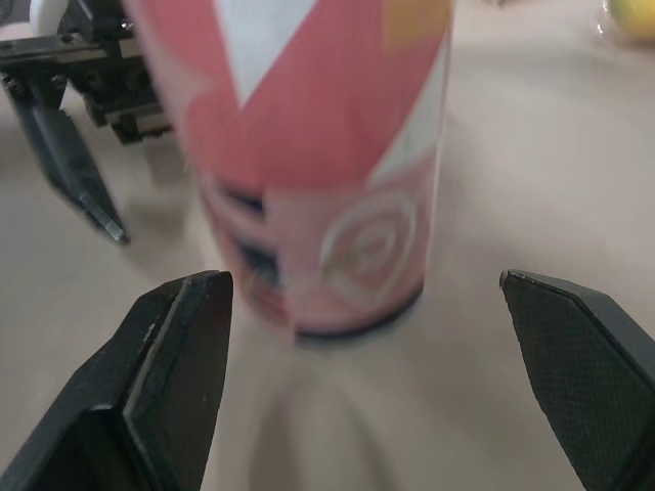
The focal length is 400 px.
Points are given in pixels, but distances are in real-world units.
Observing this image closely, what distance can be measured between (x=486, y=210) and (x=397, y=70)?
99 millimetres

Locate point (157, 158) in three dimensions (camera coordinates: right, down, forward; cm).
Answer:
(-9.1, -4.7, 21.0)

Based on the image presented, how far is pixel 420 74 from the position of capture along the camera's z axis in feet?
0.26

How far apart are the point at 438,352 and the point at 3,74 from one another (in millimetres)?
179

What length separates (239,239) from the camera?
0.10 meters

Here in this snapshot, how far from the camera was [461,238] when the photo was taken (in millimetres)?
146

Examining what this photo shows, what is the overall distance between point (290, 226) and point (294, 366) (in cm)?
4.4

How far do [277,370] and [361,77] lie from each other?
3.13 inches

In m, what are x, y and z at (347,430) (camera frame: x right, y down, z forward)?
(0.004, 0.046, 0.100)

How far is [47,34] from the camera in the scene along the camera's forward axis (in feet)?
0.56

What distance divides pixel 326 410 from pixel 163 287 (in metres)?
0.05

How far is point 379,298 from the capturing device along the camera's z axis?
0.375 ft

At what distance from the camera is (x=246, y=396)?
108 mm

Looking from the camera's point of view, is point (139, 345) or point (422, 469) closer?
point (139, 345)

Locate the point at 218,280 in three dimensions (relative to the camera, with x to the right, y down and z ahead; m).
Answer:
(-0.025, 0.007, 0.088)

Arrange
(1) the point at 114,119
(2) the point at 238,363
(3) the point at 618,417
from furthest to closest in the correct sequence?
(1) the point at 114,119
(2) the point at 238,363
(3) the point at 618,417

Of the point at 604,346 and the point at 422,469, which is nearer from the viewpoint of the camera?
the point at 604,346

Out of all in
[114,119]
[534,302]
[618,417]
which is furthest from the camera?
[114,119]

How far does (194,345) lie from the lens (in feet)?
0.23

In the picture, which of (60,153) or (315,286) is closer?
(315,286)

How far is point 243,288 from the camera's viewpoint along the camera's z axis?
12.3cm

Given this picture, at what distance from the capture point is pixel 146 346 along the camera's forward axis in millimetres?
63

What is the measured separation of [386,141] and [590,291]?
0.161 ft
